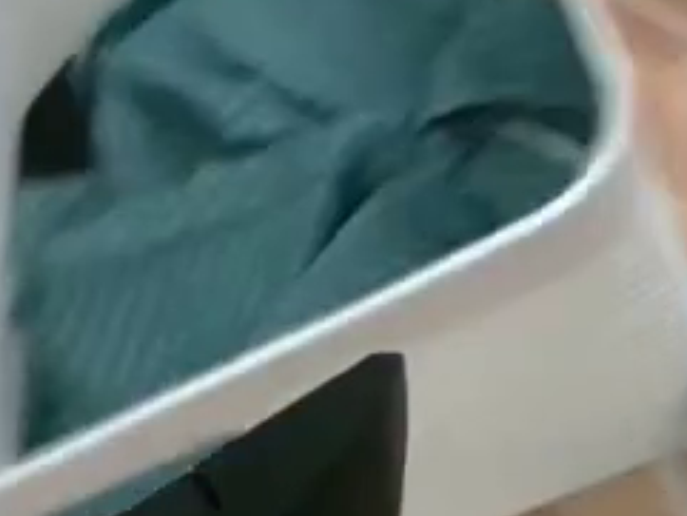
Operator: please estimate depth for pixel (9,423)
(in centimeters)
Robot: Roughly 40.0cm from the viewpoint.
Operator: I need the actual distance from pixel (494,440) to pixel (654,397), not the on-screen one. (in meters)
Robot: It's about 0.052m.
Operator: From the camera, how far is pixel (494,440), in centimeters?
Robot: Pixel (494,440) sits about 27.0cm away.
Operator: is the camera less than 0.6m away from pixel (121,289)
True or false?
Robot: True.
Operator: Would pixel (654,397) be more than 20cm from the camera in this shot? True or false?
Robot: True.
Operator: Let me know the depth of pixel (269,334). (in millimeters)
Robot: About 283mm.
